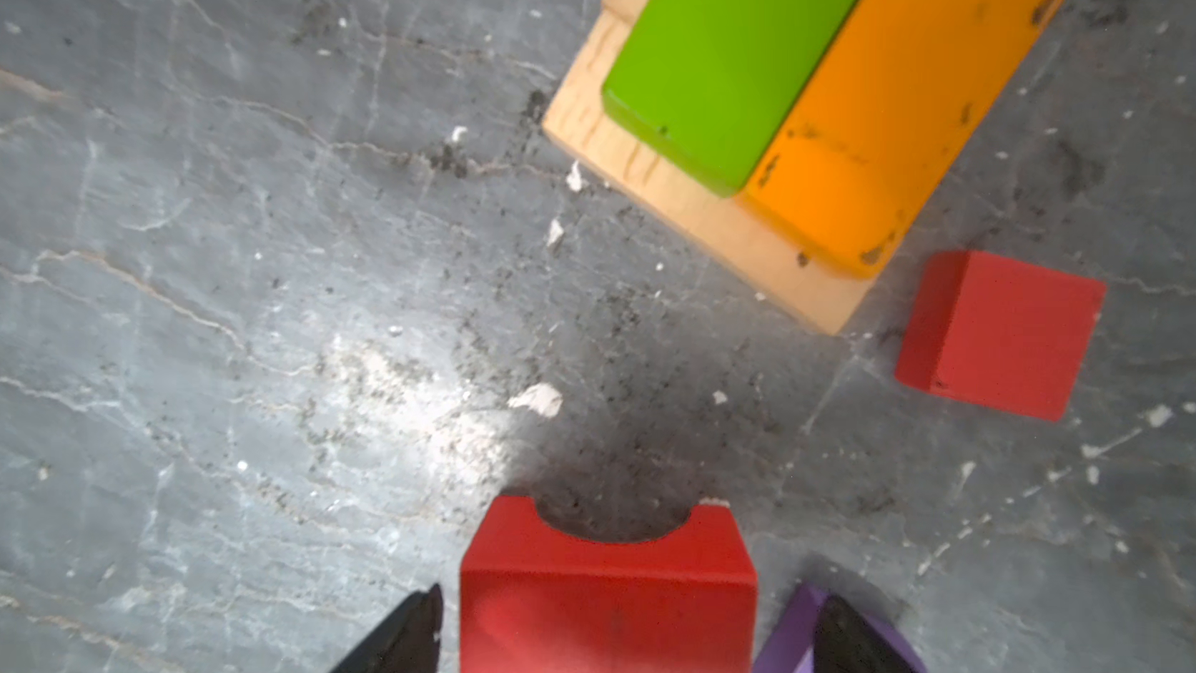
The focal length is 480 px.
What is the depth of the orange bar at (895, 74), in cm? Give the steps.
Actual size ≈ 2.8 cm
Opposite edges: (838, 35), (975, 128)
Size in pixels = √((975 - 838)² + (128 - 35)²) = 166 px
Depth = focal length · actual size / size in pixels = 480 · 2.8 / 166 = 8.1 cm
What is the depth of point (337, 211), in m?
0.11
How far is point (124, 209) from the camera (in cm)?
11.5
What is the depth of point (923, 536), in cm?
12.5
